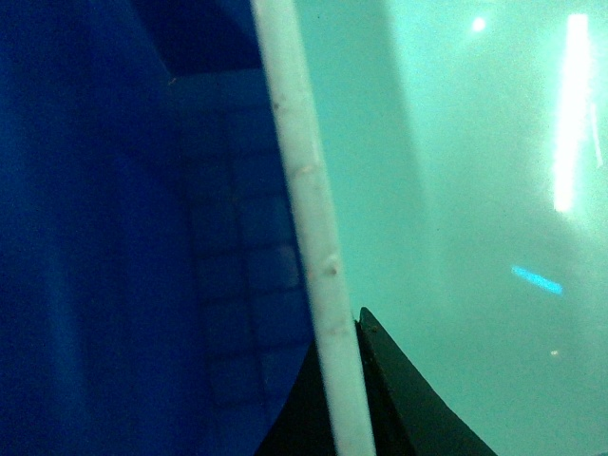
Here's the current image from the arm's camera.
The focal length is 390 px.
From the spot at (361,352), how far is the spot at (232,141) in cm?
17.8

From the spot at (588,246), how far is the spot at (590,420) in cm?
7.1

From the spot at (220,337), how far is the spot at (229,104) in cm?
14.2

The spot at (229,104) farther than the spot at (588,246) by in cm?
7.1

What's the depth to the spot at (590,420) in cm?
15.6

Which has the larger distance to the camera, the spot at (361,352) or the spot at (232,141)?
spot at (232,141)

How far off is the spot at (220,337) from whoever took this picture in cm?
22.9

Is the camera more than 10 cm away from the spot at (259,191)?
yep

